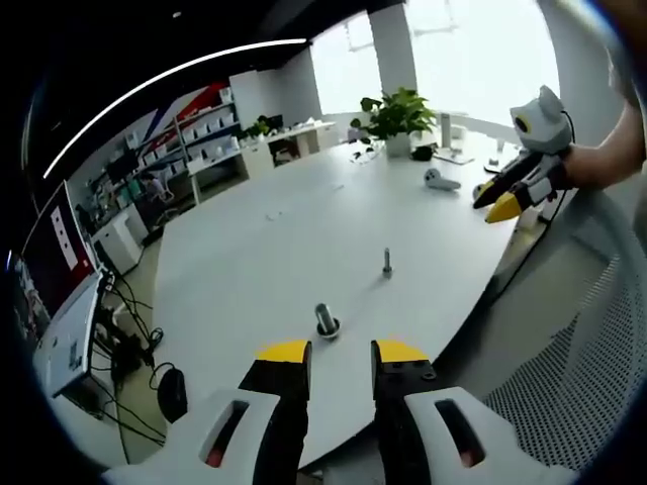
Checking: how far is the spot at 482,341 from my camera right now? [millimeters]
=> approximately 246 mm
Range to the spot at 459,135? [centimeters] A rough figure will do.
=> approximately 126 cm
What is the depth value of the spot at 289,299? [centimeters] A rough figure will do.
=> approximately 39 cm
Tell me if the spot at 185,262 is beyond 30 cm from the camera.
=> yep
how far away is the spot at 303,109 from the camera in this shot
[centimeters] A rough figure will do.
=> approximately 442 cm
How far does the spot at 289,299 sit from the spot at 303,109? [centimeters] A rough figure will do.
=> approximately 536 cm
